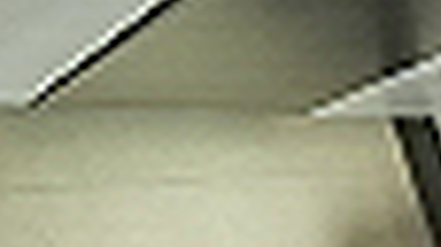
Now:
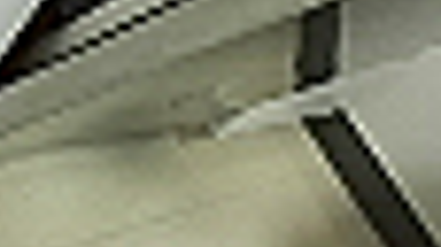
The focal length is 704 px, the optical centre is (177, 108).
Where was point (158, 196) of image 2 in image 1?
[240, 156]
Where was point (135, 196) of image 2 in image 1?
[220, 151]
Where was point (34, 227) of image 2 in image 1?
[127, 157]
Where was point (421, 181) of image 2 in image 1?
out of view
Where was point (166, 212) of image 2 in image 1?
[243, 172]
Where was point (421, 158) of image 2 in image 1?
out of view
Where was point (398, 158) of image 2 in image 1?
out of view
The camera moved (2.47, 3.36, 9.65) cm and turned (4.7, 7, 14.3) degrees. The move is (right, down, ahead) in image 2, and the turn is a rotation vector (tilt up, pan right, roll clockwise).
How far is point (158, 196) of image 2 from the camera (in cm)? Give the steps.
In image 1: (240, 156)
Lens distortion: small
Without the rotation = (240, 156) rotated by (-4.7, -7, -14.3) degrees = (172, 207)
Shift in x = 172 − 158 = 14 px
Pixels from centre = 172 − 177 = -5 px
Depth = (focal length × move right − pixels from centre × move ahead) / shift = (704 × 2.47 − (-5) × 9.65) / 14 = (1738.88 − (-48.25)) / 14 = 1787.13 / 14 = 127.7 cm
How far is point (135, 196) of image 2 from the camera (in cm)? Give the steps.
In image 1: (220, 151)
Lens distortion: small
Without the rotation = (220, 151) rotated by (-4.7, -7, -14.3) degrees = (151, 207)
Shift in x = 151 − 135 = 16 px
Pixels from centre = 151 − 177 = -26 px
Depth = (focal length × move right − pixels from centre × move ahead) / shift = (704 × 2.47 − (-26) × 9.65) / 16 = (1738.88 − (-250.9)) / 16 = 1989.78 / 16 = 124.4 cm
